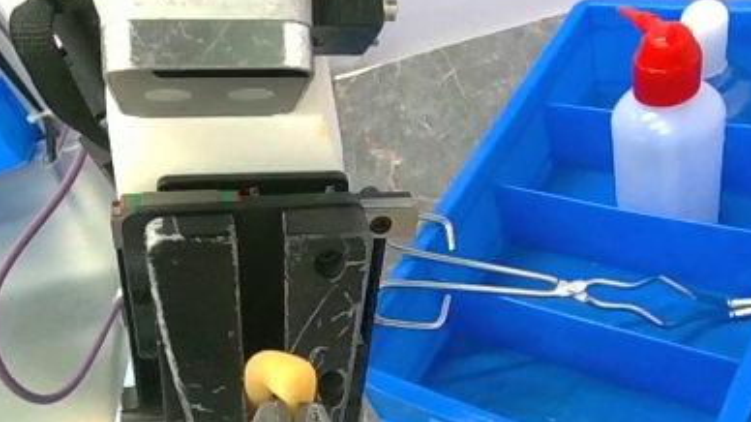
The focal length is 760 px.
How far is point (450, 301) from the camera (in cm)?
43.2
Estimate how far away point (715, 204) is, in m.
0.454
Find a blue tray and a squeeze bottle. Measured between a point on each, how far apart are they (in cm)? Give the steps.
Blue tray: at (612, 413), depth ≈ 43.1 cm
Squeeze bottle: at (668, 120), depth ≈ 40.5 cm
Offset across the image ≈ 16.2 cm
Depth offset = 43.1 - 40.5 = 2.6 cm
Distance = √(offset across the image² + depth offset²) = √(16.2² + 2.6²) = 16.4 cm
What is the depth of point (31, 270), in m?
0.732
